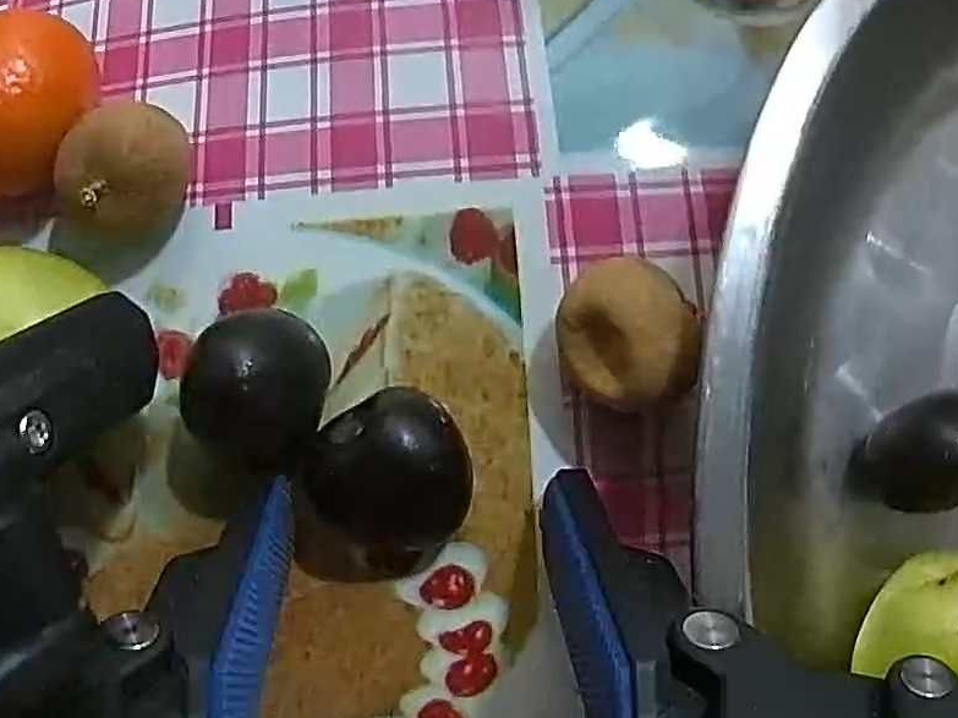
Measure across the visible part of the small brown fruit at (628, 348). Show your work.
True size ≈ 2.3 cm
Opposite edges: (628, 257), (628, 407)
Size in the image = 407 - 257 = 150 px
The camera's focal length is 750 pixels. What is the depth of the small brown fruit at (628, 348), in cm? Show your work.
Distance = focal length * true size / size in the image = 750 * 2.3 / 150 = 11.5 cm
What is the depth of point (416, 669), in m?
0.12
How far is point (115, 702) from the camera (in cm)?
6.4
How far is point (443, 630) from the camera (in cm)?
12.4
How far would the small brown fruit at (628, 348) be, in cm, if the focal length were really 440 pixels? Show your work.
Distance = focal length * true size / size in the image = 440 * 2.3 / 150 = 6.7 cm
